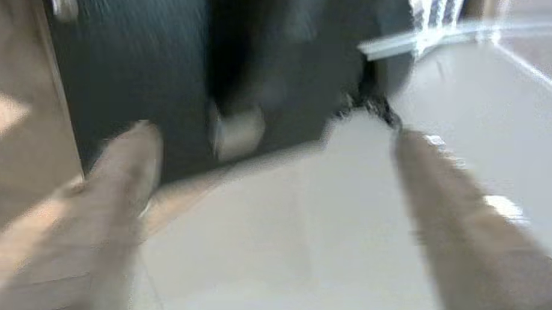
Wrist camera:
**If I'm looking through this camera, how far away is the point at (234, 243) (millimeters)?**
503 mm

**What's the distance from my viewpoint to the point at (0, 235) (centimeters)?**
37.8 cm

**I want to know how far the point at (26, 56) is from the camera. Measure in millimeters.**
278 mm

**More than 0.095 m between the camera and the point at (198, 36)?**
Yes

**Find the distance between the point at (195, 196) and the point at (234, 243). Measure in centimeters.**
9.1 cm

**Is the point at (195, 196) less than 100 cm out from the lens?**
Yes

